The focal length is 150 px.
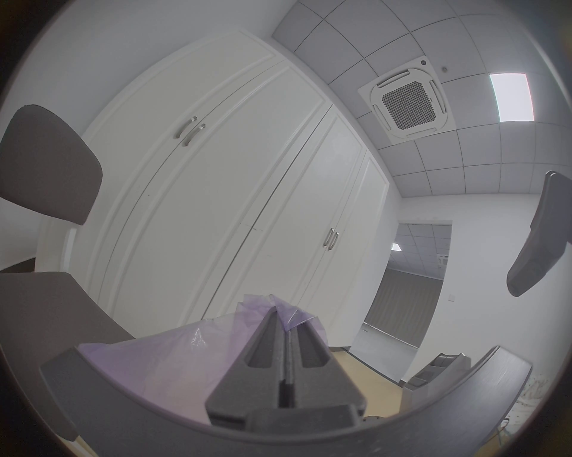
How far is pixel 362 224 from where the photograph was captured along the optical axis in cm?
94.5

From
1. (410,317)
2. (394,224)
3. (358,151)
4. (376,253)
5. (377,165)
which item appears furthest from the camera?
(410,317)

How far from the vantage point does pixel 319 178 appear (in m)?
0.74

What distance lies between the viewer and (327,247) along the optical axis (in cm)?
79.7

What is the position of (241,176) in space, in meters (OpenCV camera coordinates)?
(-0.170, -0.201, 0.556)

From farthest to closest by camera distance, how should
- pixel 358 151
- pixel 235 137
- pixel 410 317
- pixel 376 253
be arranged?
pixel 410 317
pixel 376 253
pixel 358 151
pixel 235 137

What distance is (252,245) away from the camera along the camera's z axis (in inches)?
23.40

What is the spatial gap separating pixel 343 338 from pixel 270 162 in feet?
7.98

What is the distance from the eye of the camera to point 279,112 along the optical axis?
2.012 ft

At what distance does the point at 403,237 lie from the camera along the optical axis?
3.70 m

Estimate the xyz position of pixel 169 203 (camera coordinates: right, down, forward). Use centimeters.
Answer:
(-39.0, -8.6, 43.8)

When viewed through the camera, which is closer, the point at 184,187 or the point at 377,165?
the point at 184,187

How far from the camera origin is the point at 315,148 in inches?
28.44

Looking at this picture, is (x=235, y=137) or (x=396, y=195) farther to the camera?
(x=396, y=195)

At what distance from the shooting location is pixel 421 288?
4710mm

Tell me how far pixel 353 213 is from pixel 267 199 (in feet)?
1.84

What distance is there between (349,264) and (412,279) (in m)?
6.75

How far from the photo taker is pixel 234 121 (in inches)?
20.47

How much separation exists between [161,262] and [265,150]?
0.58 meters

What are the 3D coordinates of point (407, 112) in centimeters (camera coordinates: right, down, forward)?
(138.5, -133.7, 120.5)

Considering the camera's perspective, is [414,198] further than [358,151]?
Yes

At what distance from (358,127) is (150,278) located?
2.59 metres

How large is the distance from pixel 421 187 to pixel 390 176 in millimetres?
598
